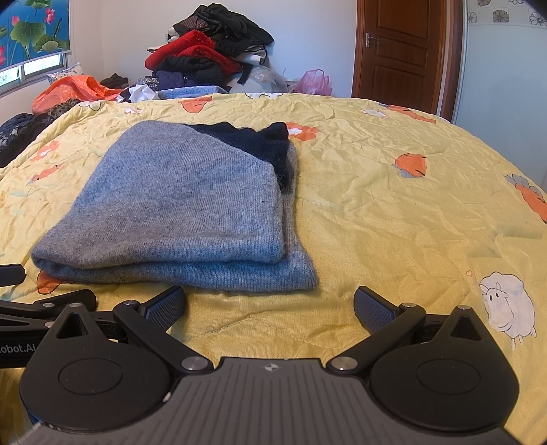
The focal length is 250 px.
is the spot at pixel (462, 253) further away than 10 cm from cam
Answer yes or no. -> Yes
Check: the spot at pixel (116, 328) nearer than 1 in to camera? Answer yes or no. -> No
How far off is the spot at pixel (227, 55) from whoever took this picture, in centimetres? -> 149.3 cm
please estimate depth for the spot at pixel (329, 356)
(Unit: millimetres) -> 116 mm
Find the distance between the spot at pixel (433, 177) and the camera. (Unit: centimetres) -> 27.1 cm
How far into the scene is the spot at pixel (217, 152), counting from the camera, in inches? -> 8.7 in
